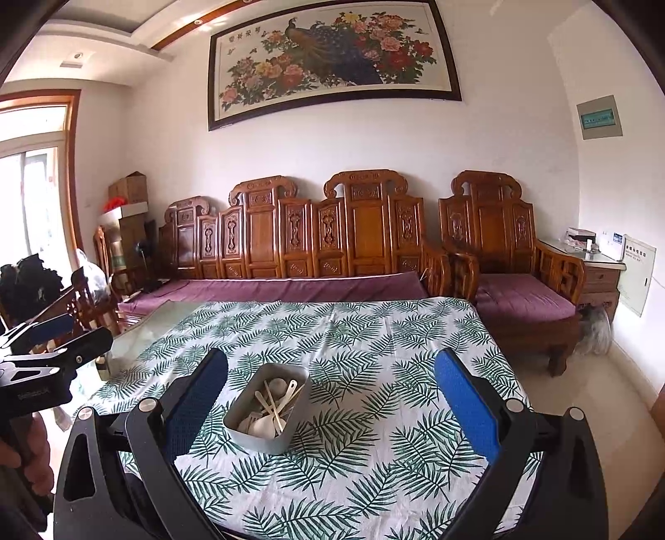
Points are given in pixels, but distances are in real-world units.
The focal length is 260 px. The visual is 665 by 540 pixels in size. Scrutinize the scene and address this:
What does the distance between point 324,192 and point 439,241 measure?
794 mm

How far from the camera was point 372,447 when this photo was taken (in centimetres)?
38.2

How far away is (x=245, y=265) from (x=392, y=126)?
1366 millimetres

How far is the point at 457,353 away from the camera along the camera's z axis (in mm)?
600

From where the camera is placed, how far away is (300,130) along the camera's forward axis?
149.2 cm

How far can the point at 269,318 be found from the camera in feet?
2.909

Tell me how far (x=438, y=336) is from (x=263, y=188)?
144.5 centimetres

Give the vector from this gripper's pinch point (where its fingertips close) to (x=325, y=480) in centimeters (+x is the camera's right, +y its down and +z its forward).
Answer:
(-1.1, 28.8, 19.4)

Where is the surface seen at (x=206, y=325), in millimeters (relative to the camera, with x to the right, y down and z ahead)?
(-462, 167, 865)

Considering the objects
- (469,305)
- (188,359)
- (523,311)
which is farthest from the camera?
(523,311)

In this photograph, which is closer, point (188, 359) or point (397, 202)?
point (188, 359)

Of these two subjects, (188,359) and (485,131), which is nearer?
(188,359)

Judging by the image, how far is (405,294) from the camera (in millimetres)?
1233

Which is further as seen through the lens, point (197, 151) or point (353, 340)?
point (197, 151)

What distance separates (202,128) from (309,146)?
94.0 cm

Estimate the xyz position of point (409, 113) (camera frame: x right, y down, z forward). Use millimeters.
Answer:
(501, -1069, 1327)

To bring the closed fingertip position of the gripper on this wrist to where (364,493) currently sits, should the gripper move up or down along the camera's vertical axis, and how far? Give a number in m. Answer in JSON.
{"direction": "down", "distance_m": 0.294}

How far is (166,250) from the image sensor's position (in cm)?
186.7

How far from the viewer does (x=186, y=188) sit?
1764 mm

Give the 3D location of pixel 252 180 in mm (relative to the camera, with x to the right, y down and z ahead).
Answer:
(-545, -701, 1633)

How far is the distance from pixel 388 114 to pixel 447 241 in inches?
35.17

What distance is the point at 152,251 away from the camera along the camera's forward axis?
1.758 m

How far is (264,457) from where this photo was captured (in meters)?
0.367

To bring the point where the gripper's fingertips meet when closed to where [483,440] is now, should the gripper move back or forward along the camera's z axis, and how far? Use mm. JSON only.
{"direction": "back", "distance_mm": 66}

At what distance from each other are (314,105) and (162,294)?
1.669m

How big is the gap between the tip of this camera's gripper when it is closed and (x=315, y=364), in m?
0.537

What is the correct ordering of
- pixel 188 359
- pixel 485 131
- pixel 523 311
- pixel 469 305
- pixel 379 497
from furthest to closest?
pixel 485 131 > pixel 523 311 > pixel 469 305 > pixel 188 359 > pixel 379 497
